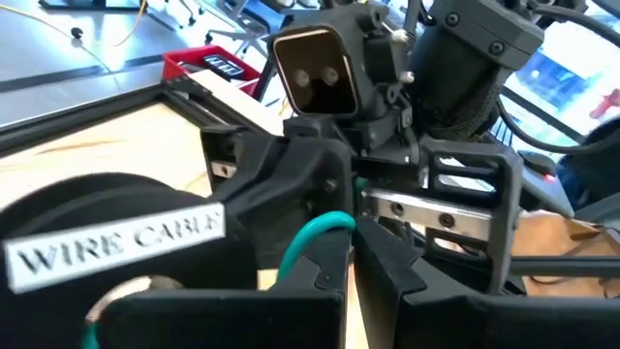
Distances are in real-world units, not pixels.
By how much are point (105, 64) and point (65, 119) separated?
1.94 meters

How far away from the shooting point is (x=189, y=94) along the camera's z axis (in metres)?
0.52

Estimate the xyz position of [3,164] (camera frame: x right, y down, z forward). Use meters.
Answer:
(-0.310, -0.013, 0.311)

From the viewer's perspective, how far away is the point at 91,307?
0.06 meters

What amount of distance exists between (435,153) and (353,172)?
1.68 inches

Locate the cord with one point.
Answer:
(306, 234)

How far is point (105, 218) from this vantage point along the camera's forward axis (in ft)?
0.22

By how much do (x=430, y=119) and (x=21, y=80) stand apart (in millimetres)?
2031

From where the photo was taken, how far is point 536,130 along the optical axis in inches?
120.81

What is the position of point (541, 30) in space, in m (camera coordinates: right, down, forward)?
(0.116, -0.075, 0.158)

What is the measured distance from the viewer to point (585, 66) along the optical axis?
2803 millimetres

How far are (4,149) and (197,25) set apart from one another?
122.99 inches

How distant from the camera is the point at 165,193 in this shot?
77 mm

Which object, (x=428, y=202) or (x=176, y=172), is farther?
(x=176, y=172)

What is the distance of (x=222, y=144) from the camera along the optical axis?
195 millimetres

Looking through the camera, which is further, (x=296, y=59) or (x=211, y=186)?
(x=211, y=186)

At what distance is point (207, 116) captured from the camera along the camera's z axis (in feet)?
1.67

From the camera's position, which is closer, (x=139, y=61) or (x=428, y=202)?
(x=428, y=202)
